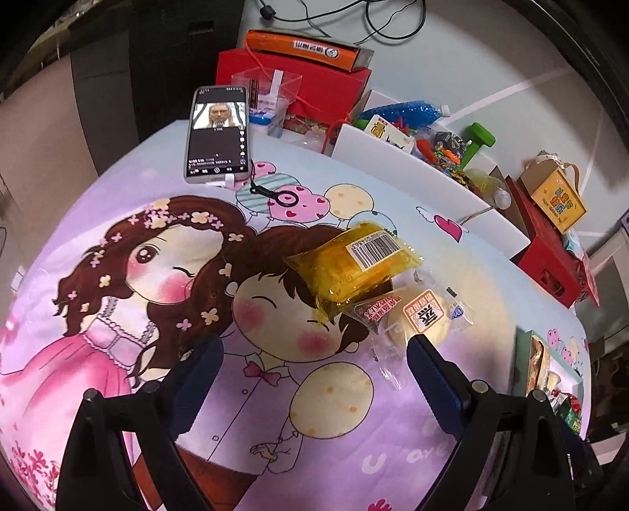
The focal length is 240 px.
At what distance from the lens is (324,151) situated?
366 mm

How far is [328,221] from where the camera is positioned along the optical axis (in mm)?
250

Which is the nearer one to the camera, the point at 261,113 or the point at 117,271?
the point at 117,271

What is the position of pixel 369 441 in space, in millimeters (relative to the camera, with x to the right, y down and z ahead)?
(45, 134, 152)

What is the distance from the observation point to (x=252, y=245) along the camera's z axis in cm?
20.9

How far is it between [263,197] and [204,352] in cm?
19.3

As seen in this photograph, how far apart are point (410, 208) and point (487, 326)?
0.606ft

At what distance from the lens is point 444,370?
78 millimetres

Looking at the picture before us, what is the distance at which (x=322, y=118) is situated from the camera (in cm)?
40.8

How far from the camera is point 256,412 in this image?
0.15m

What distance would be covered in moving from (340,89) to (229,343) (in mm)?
444

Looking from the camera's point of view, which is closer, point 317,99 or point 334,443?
point 334,443

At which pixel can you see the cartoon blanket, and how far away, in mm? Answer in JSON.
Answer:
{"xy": [118, 275], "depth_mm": 159}

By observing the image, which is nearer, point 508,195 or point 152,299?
point 152,299

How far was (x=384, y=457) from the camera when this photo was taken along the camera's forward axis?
14.7 centimetres

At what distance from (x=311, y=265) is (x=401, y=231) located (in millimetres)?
144

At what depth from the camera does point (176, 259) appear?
178 mm

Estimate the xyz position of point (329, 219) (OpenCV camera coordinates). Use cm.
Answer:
(1.7, -5.5, 25.1)
